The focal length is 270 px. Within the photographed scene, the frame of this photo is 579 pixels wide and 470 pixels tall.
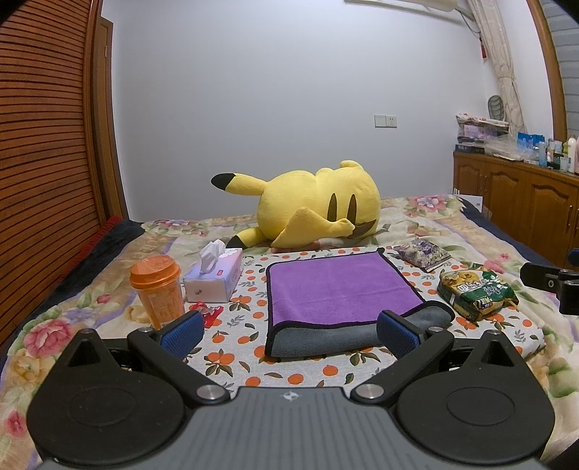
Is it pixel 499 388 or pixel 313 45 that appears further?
pixel 313 45

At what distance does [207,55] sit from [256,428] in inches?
81.75

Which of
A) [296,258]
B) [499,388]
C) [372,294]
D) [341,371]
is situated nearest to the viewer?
[499,388]

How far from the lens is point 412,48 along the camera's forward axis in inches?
57.79

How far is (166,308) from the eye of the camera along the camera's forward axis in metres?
0.38

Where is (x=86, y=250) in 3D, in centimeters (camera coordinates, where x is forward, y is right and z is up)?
(69.5, -67.5, -0.1)

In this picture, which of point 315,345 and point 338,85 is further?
point 338,85

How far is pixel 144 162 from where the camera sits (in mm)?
1724

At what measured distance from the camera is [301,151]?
5.817ft

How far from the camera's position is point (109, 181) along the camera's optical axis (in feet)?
5.12

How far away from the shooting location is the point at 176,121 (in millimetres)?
1633

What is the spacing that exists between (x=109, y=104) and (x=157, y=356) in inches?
87.16

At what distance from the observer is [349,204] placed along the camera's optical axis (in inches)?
30.96

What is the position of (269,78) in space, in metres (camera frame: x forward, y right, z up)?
(1.566, -0.152, 1.170)

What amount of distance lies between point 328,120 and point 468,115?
3.764ft

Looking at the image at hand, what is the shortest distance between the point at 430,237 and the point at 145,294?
2.665ft

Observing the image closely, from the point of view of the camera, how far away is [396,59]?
151.1 cm

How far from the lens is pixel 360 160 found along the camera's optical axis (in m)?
1.81

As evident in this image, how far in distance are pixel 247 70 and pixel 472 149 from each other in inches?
66.99

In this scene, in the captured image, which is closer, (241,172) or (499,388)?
(499,388)

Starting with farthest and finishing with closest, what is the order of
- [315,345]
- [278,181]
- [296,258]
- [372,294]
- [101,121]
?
[101,121], [278,181], [296,258], [372,294], [315,345]

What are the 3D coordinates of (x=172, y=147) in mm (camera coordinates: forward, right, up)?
(1701, -859, 739)

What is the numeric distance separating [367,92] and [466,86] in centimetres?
93.2
